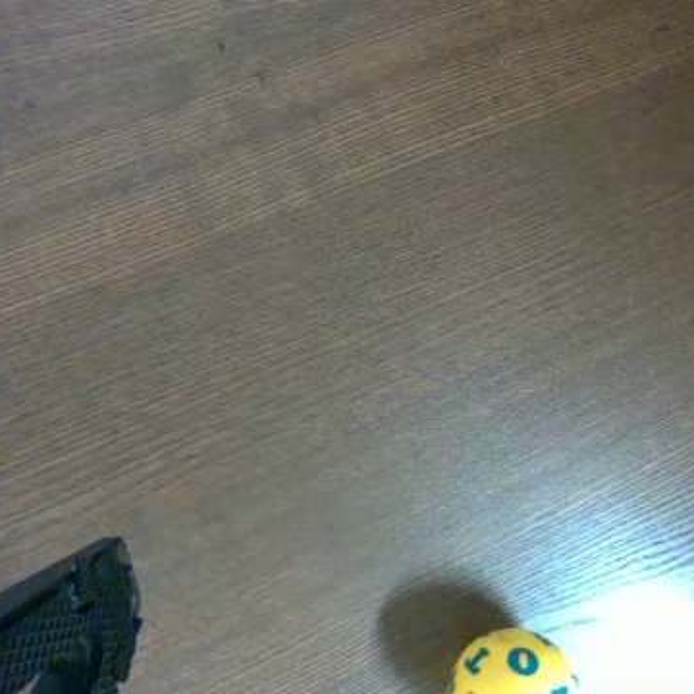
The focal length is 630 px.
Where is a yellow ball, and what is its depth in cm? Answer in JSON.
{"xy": [511, 664], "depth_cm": 28.4}
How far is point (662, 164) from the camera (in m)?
0.380
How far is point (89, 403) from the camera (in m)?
0.299
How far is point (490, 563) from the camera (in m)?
0.339
